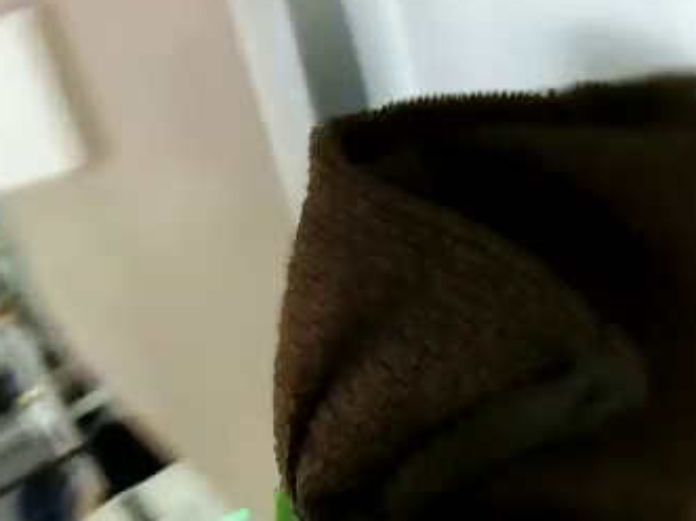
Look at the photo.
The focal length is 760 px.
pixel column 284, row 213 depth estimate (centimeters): 29
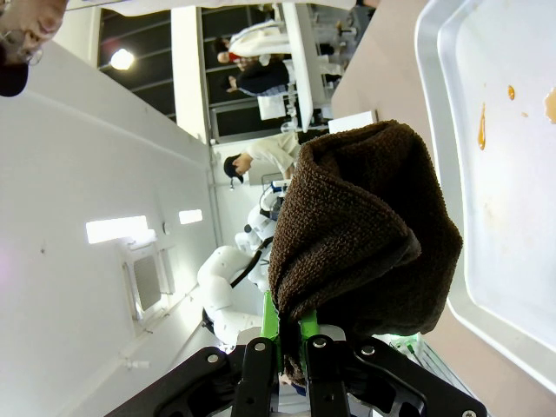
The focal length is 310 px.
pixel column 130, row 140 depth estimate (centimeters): 308
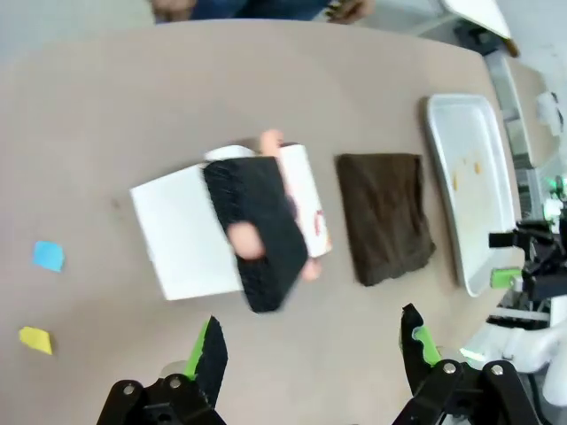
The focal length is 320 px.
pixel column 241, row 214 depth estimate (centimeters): 15
